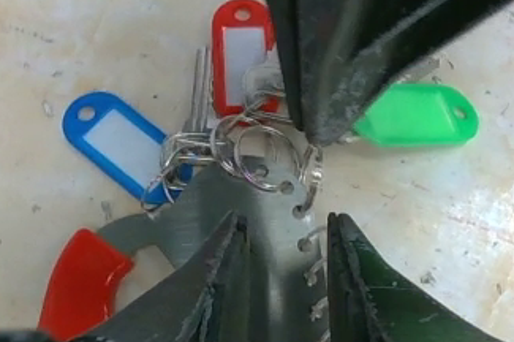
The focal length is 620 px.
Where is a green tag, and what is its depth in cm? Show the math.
Location: (411, 114)
Opposite edges: (416, 84), (416, 144)
Size in pixels = 144 − 84 = 60 px
True size ≈ 2.0 cm
Distance = focal length × true size ÷ size in pixels = 620 × 2.0 ÷ 60 = 20.7 cm
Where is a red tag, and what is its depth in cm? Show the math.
Location: (89, 273)
Opposite edges: (51, 276), (114, 303)
Size in pixels = √((114 − 51)² + (303 − 276)²) = 69 px
True size ≈ 2.1 cm
Distance = focal length × true size ÷ size in pixels = 620 × 2.1 ÷ 69 = 18.9 cm
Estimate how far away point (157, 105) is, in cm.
20.8
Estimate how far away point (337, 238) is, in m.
0.13
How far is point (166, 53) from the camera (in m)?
0.21
